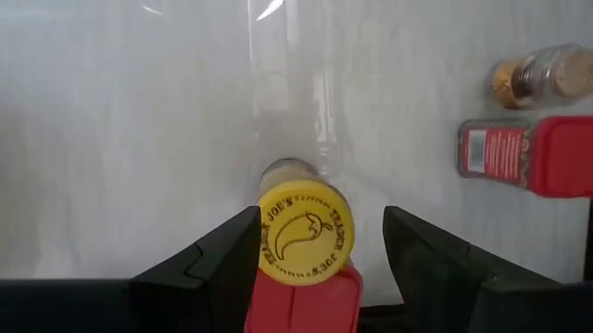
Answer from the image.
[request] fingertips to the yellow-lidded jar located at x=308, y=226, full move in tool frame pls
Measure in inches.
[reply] 0.2 in left / 0.4 in down / 0.6 in forward.
